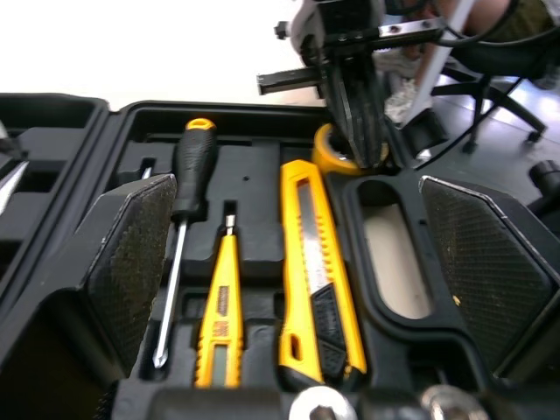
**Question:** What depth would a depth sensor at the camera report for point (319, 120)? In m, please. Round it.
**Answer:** 0.24

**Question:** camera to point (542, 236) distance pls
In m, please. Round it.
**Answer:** 0.06

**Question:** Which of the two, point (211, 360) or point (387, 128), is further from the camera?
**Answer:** point (387, 128)

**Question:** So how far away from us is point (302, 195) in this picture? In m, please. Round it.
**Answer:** 0.21

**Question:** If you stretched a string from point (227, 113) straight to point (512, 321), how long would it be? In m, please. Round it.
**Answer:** 0.21

